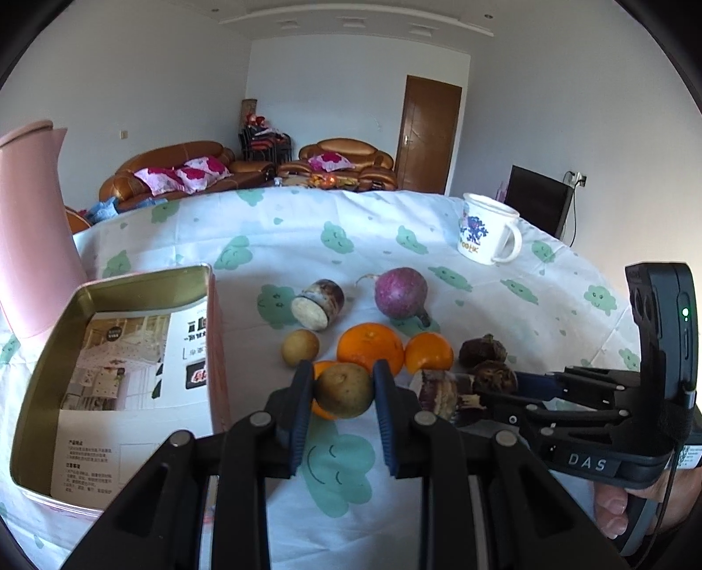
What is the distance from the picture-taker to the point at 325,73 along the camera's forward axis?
10.711ft

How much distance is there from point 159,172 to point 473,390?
2639 mm

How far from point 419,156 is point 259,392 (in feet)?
14.559

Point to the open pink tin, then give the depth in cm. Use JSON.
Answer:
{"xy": [131, 285], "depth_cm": 18.8}

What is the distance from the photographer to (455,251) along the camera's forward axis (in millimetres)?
430

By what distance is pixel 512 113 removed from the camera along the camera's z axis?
6.718 feet

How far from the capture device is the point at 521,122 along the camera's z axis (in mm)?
1894

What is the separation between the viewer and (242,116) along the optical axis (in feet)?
11.579

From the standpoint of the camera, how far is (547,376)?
14.7cm

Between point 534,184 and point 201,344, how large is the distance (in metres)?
1.933

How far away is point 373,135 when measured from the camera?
12.287 feet

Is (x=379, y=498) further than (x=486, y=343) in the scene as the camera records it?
No

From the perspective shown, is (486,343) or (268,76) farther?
(268,76)

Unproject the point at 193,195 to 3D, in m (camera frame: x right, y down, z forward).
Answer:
(-1.365, -0.804, 1.971)

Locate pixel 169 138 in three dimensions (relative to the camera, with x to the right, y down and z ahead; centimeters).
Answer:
(-208.1, -174.3, 226.3)

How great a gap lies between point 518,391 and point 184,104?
3821mm

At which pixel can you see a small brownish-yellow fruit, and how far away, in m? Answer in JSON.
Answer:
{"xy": [344, 390], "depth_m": 0.105}

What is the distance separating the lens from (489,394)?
140mm

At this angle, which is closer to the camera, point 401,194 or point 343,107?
point 401,194

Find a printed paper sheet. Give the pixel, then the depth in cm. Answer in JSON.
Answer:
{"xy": [131, 360], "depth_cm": 15.9}
